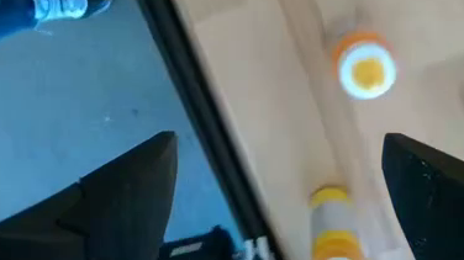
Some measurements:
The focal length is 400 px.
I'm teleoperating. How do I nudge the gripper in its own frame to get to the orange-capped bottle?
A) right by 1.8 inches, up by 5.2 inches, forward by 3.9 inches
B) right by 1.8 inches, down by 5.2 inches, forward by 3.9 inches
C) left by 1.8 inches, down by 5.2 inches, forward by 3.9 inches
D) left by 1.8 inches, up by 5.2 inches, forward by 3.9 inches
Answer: B
